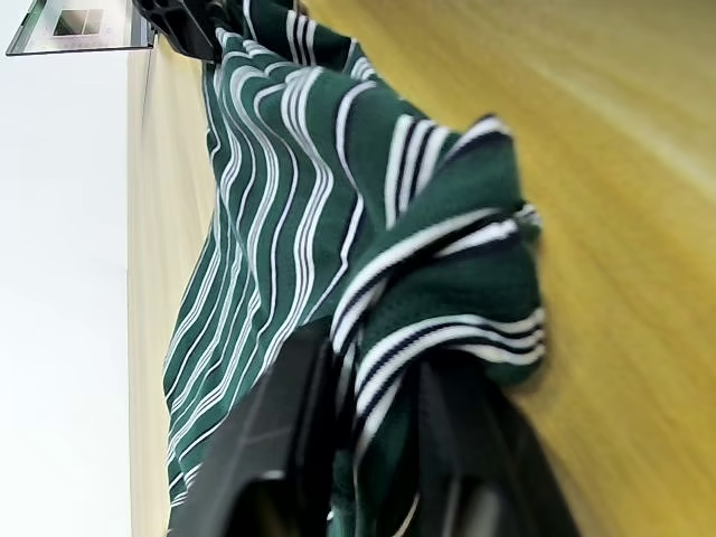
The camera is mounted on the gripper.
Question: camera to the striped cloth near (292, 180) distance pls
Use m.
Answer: 0.131

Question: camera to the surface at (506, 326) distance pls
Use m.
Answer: 0.069

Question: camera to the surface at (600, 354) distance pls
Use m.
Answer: 0.065

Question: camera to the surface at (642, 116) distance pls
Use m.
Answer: 0.062

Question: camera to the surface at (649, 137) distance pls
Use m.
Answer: 0.061

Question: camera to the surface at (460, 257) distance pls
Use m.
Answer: 0.069

